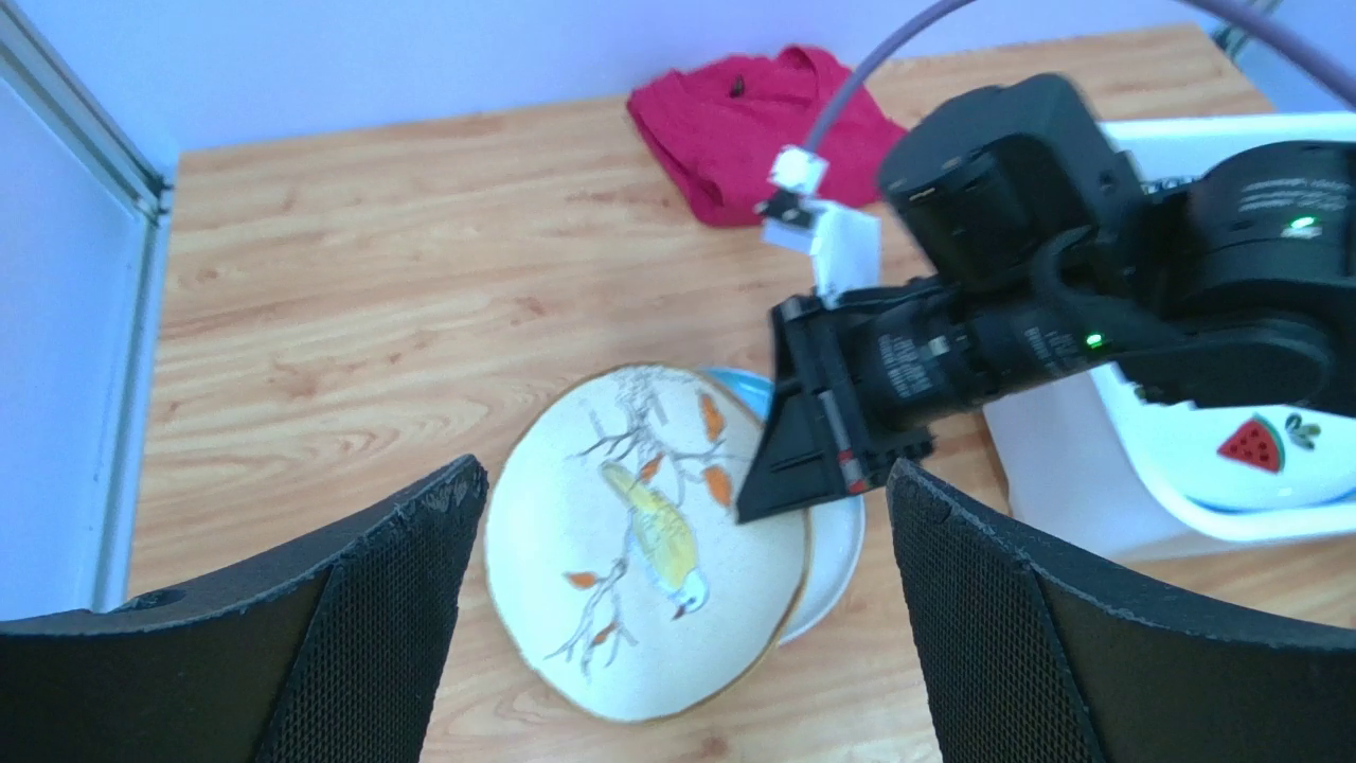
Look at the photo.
the cream oval bird-painted plate width across - 15 cm.
the red cloth vs the cream oval bird-painted plate closest - The cream oval bird-painted plate.
